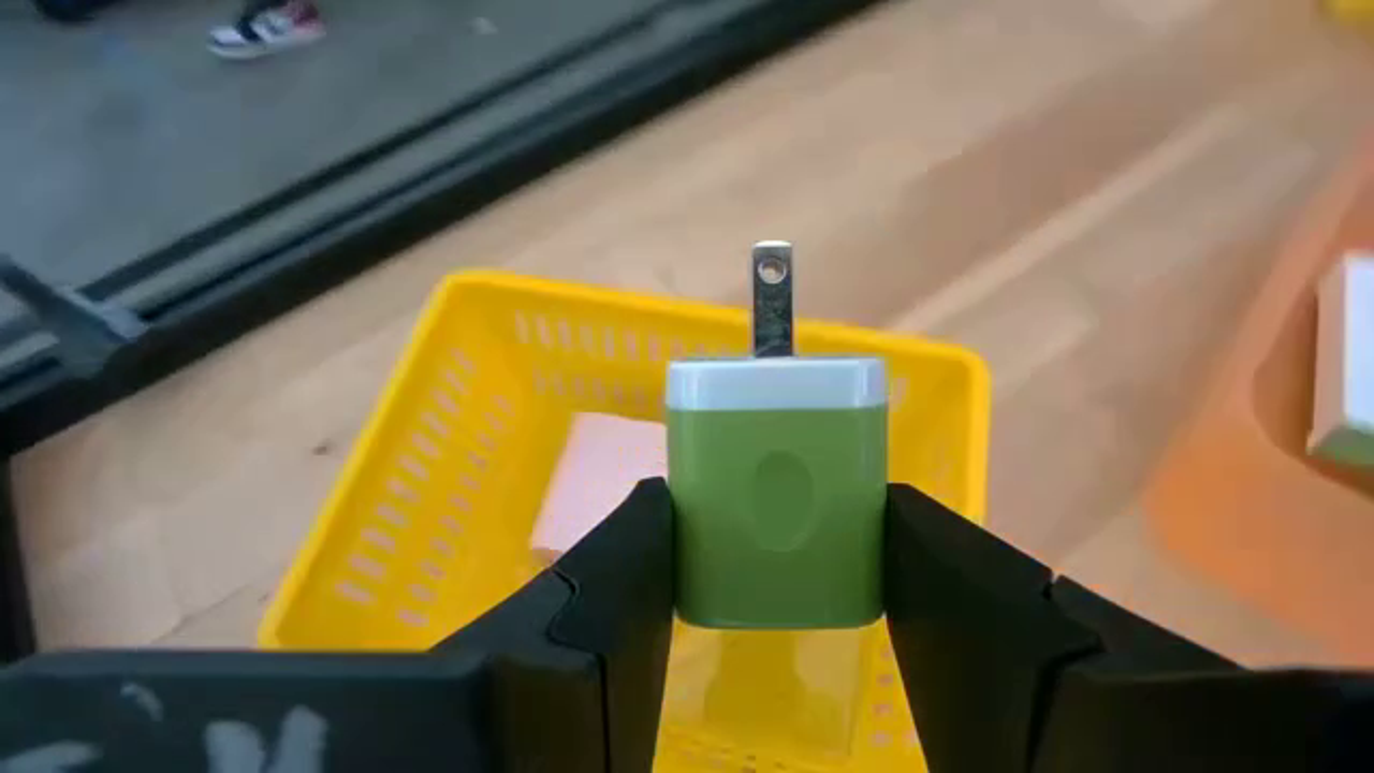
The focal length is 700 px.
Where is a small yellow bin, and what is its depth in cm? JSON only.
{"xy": [531, 351], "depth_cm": 22.0}
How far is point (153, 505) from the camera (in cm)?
22.9
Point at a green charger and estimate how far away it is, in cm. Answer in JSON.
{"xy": [776, 411], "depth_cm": 9.7}
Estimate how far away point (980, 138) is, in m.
0.303
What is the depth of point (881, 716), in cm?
18.0
